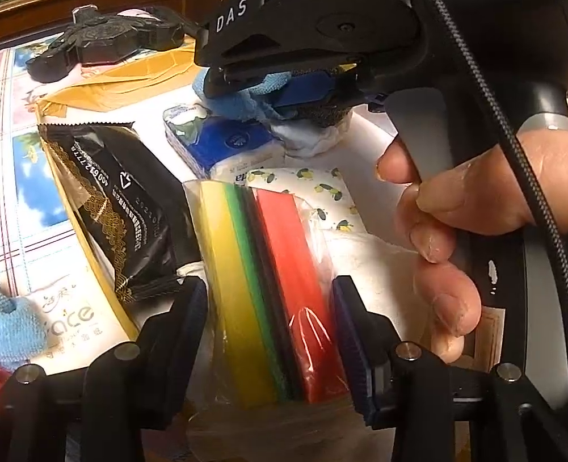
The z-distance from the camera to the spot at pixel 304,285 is 12.2 cm.
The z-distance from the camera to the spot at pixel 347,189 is 20.8 cm.
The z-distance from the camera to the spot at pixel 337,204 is 19.7 cm.
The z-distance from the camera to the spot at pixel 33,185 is 19.5 cm.
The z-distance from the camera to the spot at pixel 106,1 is 86.3 cm.
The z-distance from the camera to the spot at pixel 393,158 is 12.7 cm.
